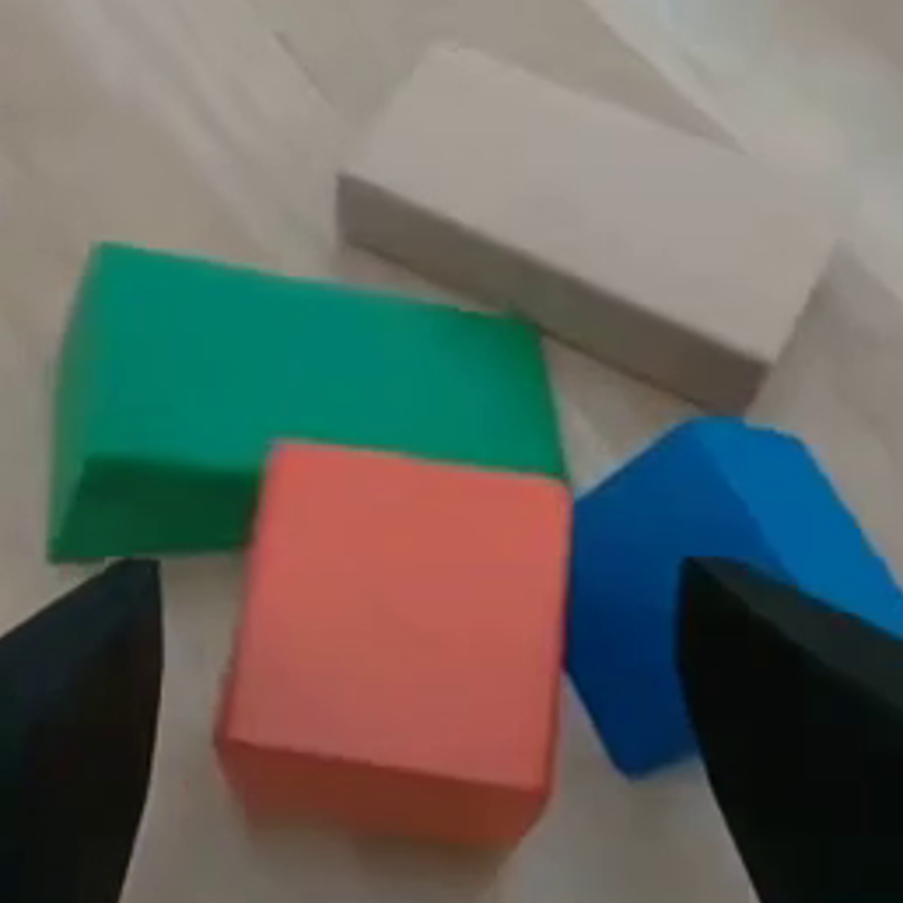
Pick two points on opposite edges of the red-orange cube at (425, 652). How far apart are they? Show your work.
Real size ≈ 2.9 cm
Edges: (243, 623), (561, 674)
Size in the image = √((561 − 243)² + (674 − 623)²) = 322 px
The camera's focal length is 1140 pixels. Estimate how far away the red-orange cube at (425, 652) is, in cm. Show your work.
Distance from the camera = focal length × real size ÷ size in the image = 1140 × 2.9 ÷ 322 = 10.3 cm
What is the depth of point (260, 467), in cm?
12.6
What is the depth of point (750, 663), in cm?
9.0
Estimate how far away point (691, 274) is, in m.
0.140
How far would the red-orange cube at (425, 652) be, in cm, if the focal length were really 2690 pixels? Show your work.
Distance from the camera = focal length × real size ÷ size in the image = 2690 × 2.9 ÷ 322 = 24.2 cm
